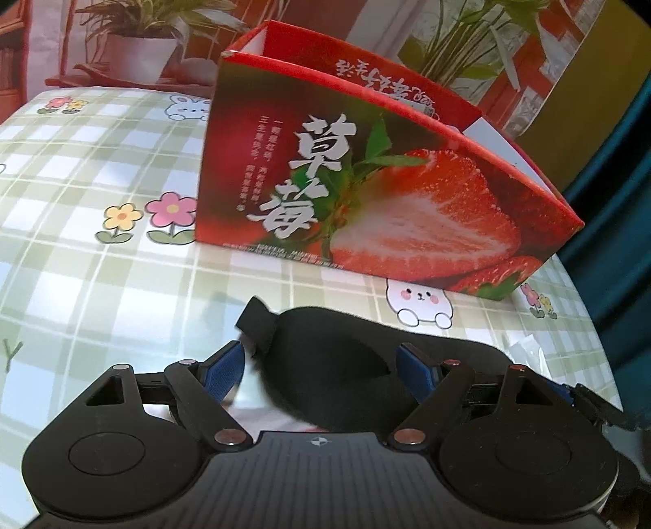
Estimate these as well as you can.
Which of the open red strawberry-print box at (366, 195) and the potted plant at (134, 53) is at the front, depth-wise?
the open red strawberry-print box
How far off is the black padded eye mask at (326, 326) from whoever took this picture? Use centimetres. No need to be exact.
approximately 17 cm
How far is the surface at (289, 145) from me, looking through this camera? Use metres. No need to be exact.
approximately 0.14 m
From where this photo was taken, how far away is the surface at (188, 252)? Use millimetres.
approximately 190 mm
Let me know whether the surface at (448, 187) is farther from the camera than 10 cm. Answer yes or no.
yes
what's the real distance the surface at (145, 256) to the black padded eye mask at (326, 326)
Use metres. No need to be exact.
approximately 0.12 m
